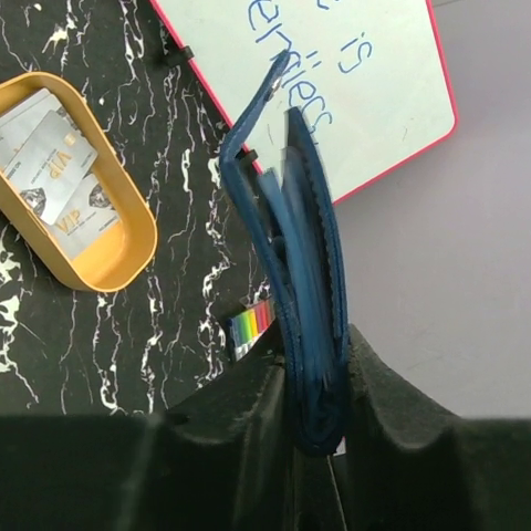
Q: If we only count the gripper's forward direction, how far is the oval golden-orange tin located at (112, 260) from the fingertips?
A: The forward offset of the oval golden-orange tin located at (112, 260) from the gripper's fingertips along the approach axis is 22.8 cm.
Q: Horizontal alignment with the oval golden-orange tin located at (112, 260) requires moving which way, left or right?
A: For alignment with the oval golden-orange tin located at (112, 260), the direction of travel is left.
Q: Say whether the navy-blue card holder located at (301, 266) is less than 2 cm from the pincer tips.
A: no
